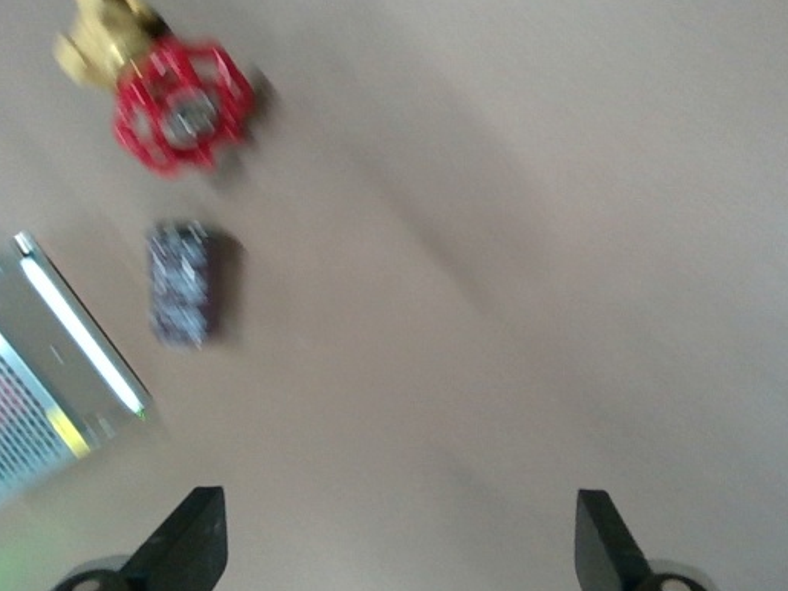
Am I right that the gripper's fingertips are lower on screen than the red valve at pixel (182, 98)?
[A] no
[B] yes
B
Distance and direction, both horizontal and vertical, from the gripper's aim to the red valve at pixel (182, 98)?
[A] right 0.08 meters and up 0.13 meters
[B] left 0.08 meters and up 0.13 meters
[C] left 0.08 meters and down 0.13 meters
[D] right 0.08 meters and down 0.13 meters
B
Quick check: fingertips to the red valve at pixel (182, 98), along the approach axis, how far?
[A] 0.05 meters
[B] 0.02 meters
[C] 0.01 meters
A
